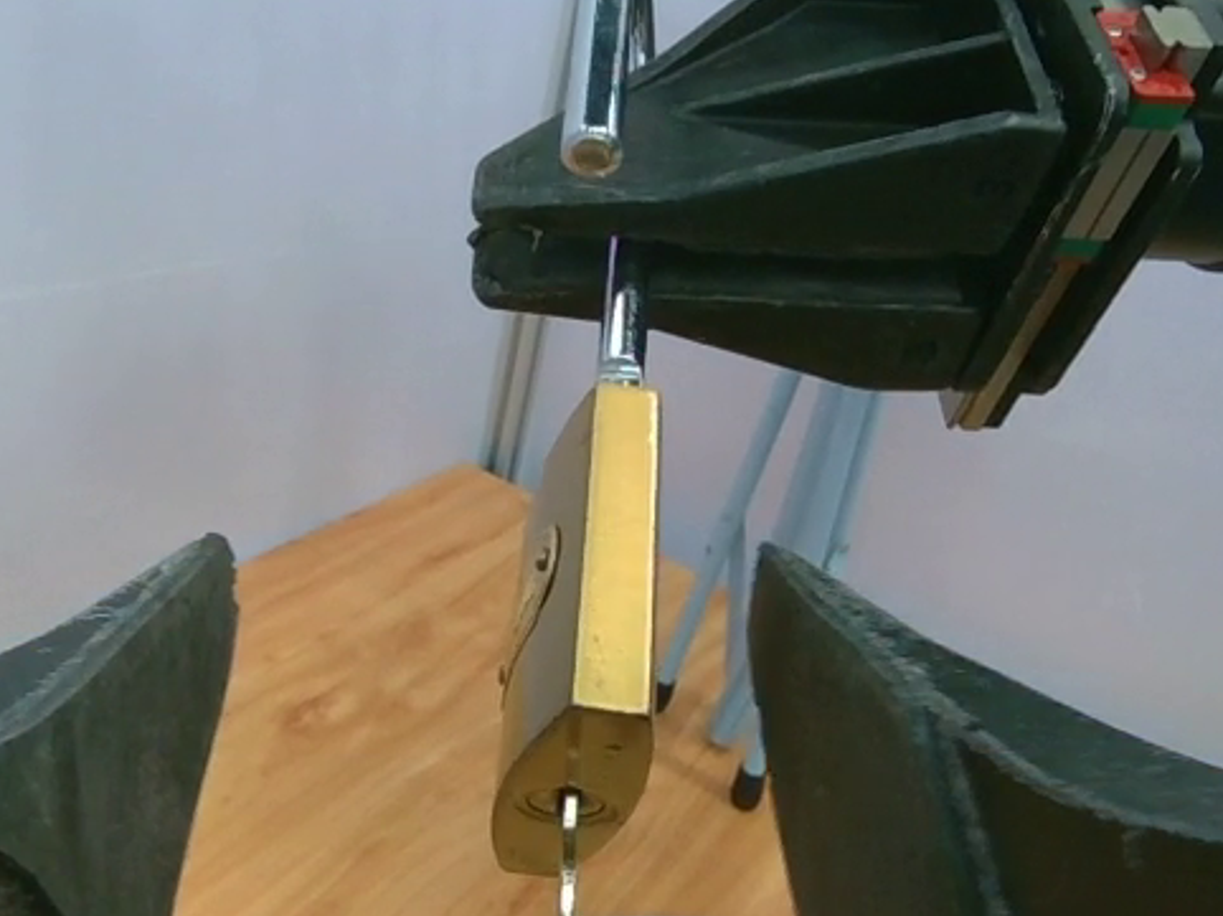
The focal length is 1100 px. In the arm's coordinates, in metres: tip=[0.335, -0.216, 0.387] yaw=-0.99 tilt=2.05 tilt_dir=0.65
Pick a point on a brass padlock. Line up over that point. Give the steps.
Brass padlock: at (574, 734)
Where the gripper would land: below the picture
Gap right in the picture ≈ 0.009 m
Gap up in the picture ≈ -0.035 m (measured parallel to the ground, though from here the point appears above the landing spot)
Picture right, in the arm's axes = (cos(yaw), sin(yaw)) = (cos(-0.99), sin(-0.99)) = (0.549, -0.836)
Picture up, in the arm's axes = (-sin(yaw), cos(yaw)) = (0.836, 0.549)
Move = gap right × picture right + gap up × picture up = 0.009 × (0.549, -0.836) + (-0.035) × (0.836, 0.549) = (-0.024, -0.027) m
Target = tip + move = (0.335, -0.216) + (-0.024, -0.027) = (0.311, -0.243) m
Length of the move = √((-0.024)² + (-0.027)²) = 0.036 m
Lined up to begin with (within 0.02 m)? 0.036 ≥ 0.02, so no
